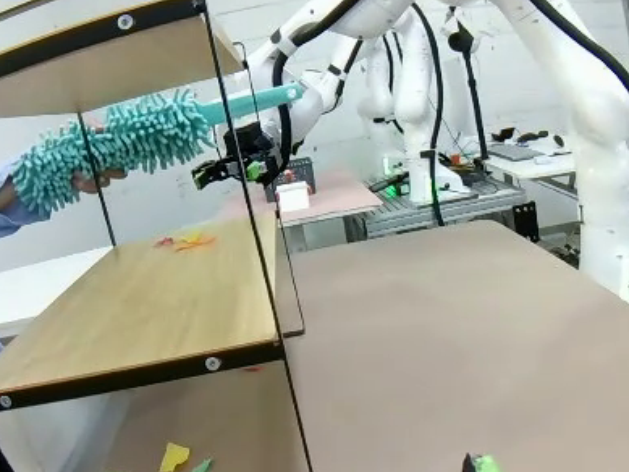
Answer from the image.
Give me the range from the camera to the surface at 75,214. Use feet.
I'd estimate 9.3 feet.
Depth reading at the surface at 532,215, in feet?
Roughly 6.5 feet from the viewpoint.
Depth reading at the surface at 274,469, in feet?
Maybe 1.5 feet.
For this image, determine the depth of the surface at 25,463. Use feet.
It's about 5.9 feet away.
